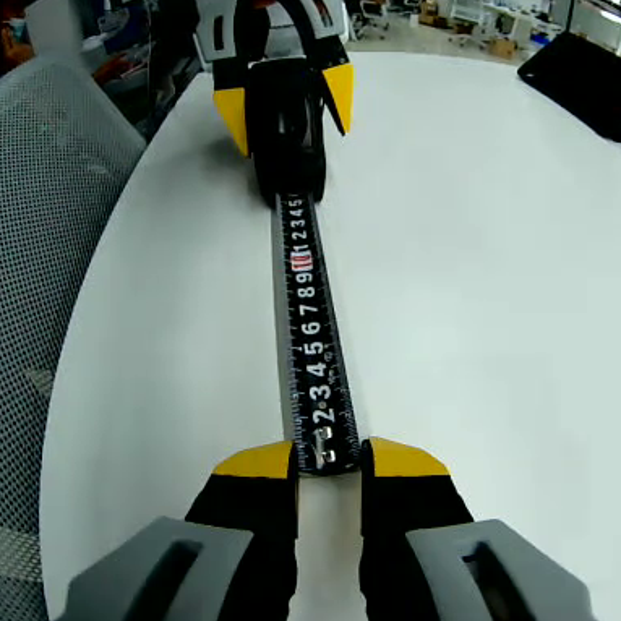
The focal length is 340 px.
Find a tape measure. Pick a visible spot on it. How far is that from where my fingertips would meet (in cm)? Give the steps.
Where the fingertips would meet: at (340, 428), depth ≈ 12.5 cm
Tape measure: at (325, 435), depth ≈ 11.8 cm
Ahead = object depth - fingertip depth = 11.8 - 12.5 = -0.7 cm
Right of the fingertips ≈ -0.6 cm
Down from the fingertips ≈ -0.1 cm
Straight-line distance = √(ahead² + right² + down²) = √((-0.7)² + (-0.6)² + (-0.1)²) = 0.9 cm
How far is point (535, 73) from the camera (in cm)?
43.3
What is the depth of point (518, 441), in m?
0.123
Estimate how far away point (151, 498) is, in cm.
10.9
